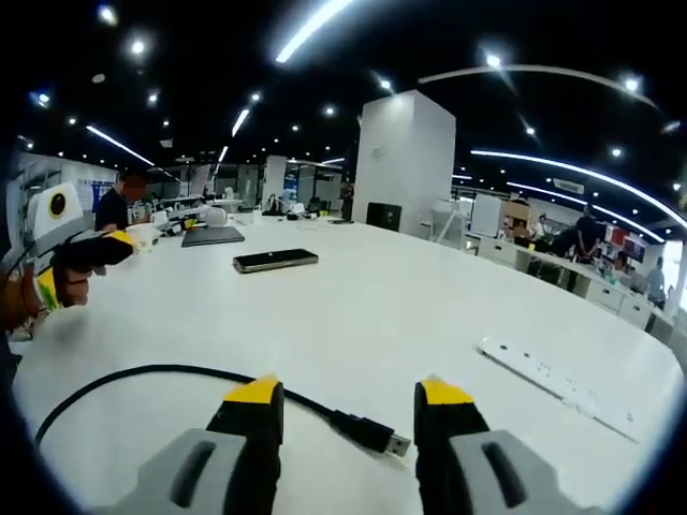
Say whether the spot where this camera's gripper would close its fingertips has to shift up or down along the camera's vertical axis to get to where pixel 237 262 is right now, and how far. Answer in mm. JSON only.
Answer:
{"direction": "up", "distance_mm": 77}

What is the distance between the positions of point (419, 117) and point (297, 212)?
2288 millimetres

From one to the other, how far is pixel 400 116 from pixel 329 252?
2757 millimetres

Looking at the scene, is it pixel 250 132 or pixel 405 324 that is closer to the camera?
pixel 405 324

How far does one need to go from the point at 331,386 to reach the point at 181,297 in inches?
9.64

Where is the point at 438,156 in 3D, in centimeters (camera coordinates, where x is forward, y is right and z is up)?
(263.1, 127.9, 163.4)

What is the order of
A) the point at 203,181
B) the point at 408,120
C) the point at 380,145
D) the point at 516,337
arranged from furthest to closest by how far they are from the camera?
the point at 380,145 > the point at 408,120 > the point at 203,181 > the point at 516,337

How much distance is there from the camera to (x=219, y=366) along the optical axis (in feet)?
0.526

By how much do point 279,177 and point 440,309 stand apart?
6283mm

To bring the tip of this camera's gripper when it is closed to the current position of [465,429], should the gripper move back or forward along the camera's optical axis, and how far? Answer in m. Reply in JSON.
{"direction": "back", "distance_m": 0.076}

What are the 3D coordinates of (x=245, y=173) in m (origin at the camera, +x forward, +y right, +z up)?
(5.509, -2.851, 2.869)

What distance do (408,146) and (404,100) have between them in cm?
73.0

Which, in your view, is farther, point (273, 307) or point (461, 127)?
point (461, 127)

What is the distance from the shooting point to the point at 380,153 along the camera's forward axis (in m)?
2.720

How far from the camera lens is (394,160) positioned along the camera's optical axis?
255.6 cm

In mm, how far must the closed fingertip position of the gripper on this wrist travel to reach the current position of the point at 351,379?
55

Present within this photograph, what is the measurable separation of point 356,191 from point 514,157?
12.422 feet

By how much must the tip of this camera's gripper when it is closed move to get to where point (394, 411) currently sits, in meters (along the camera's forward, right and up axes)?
(0.013, 0.024, -0.045)

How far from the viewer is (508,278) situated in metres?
0.520

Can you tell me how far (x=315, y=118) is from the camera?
386.9 cm

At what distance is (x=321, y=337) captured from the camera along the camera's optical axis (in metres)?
0.225

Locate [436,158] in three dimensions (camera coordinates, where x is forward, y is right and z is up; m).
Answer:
(2.612, 1.231, 1.581)

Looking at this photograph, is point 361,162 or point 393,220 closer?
point 393,220

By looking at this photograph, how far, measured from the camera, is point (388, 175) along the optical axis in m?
2.680

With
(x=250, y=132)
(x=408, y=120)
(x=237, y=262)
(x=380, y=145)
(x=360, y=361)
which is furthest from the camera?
(x=250, y=132)

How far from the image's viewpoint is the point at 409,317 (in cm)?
28.2

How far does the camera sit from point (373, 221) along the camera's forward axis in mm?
2652
